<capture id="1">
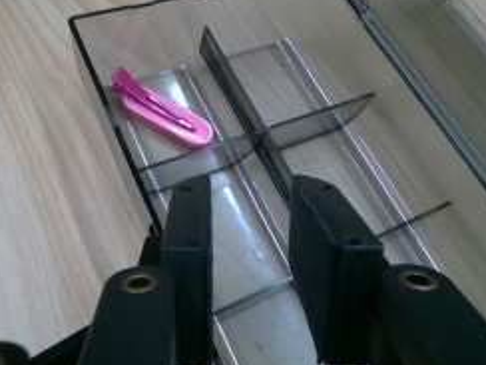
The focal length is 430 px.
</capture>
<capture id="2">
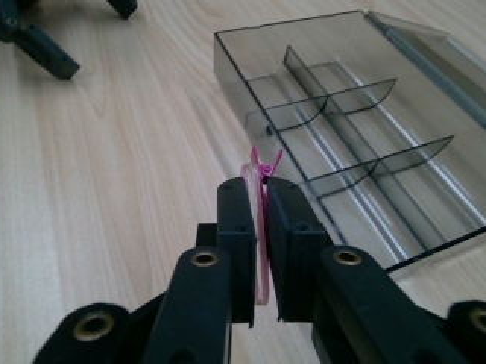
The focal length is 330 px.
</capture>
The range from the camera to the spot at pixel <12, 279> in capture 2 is 16 cm.
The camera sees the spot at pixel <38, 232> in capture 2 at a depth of 18 cm.
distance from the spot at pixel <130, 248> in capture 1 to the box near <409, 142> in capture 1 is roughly 14 cm
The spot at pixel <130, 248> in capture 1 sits 18 cm from the camera.
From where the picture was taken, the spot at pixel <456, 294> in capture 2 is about 18 cm away.
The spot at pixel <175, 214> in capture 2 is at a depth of 20 cm.
